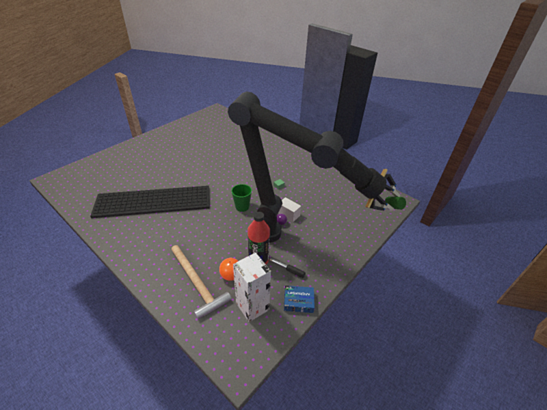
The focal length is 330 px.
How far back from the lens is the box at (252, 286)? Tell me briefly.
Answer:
Maybe 2.8 feet.
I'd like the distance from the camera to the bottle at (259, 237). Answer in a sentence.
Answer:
It's roughly 3.3 feet from the lens.
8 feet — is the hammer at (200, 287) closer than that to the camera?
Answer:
yes
